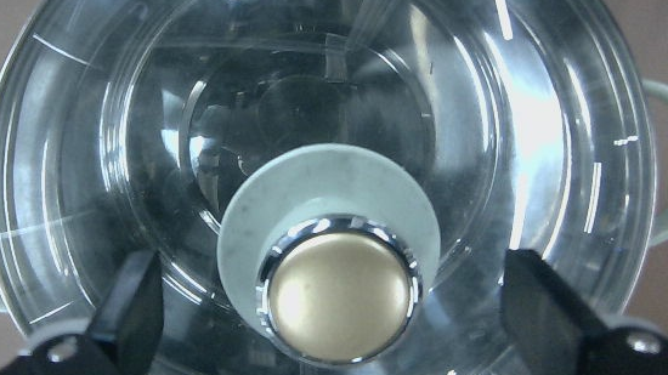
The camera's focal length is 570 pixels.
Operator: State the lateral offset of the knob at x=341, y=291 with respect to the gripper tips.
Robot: right 0.2 cm
